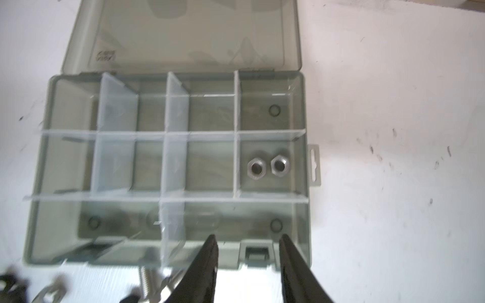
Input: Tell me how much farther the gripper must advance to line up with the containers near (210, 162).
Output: 13.3 cm
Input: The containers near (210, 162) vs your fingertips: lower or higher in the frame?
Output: higher
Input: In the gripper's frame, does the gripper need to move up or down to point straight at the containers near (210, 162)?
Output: down
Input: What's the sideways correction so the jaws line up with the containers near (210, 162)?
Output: 4.7 cm to the left
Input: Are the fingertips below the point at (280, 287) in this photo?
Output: no
